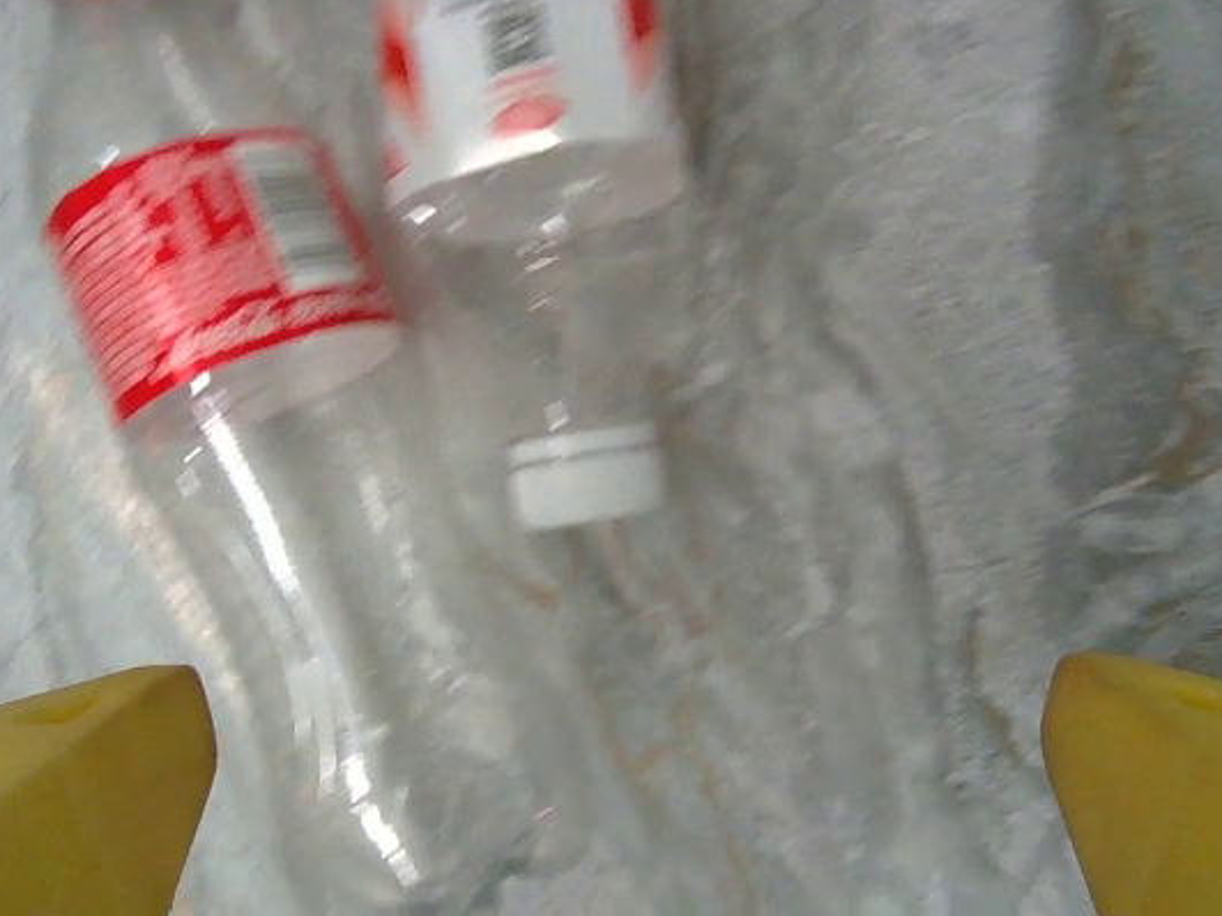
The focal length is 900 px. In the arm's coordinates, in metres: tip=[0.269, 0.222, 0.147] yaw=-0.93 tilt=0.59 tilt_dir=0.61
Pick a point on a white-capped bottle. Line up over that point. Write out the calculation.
White-capped bottle: at (530, 67)
Spot straight below the gripper: (618, 588)
Error right in the picture ≈ -0.016 m
Error up in the picture ≈ 0.104 m
Picture right, in the arm's axes = (cos(yaw), sin(yaw)) = (cos(-0.93), sin(-0.93)) = (0.598, -0.802)
Picture up, in the arm's axes = (-sin(yaw), cos(yaw)) = (0.802, 0.598)
Move = error right × picture right + error up × picture up = -0.016 × (0.598, -0.802) + 0.104 × (0.802, 0.598) = (0.074, 0.075) m
Goal = tip + move = (0.269, 0.222) + (0.074, 0.075) = (0.343, 0.297) m
Distance to move = √(0.074² + 0.075²) = 0.105 m
Lined up before moving (within 0.02 m)? 0.105 ≥ 0.02, so no
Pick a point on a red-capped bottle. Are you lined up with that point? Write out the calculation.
Red-capped bottle: at (228, 295)
Spot straight below the gripper: (618, 588)
Error right in the picture ≈ -0.073 m
Error up in the picture ≈ 0.061 m
Picture right, in the arm's axes = (cos(yaw), sin(yaw)) = (cos(-0.93), sin(-0.93)) = (0.598, -0.802)
Picture up, in the arm's axes = (-sin(yaw), cos(yaw)) = (0.802, 0.598)
Move = error right × picture right + error up × picture up = -0.073 × (0.598, -0.802) + 0.061 × (0.802, 0.598) = (0.005, 0.095) m
Goal = tip + move = (0.269, 0.222) + (0.005, 0.095) = (0.274, 0.317) m
Distance to move = √(0.005² + 0.095²) = 0.095 m
Lined up (within 0.02 m)? 0.095 ≥ 0.02, so no
